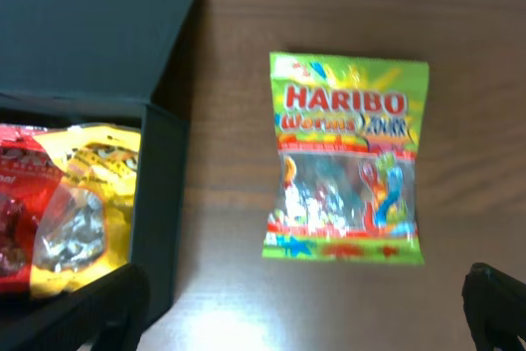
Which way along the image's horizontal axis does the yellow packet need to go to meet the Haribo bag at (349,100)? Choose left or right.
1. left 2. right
2.
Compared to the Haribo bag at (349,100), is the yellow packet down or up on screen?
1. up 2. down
2.
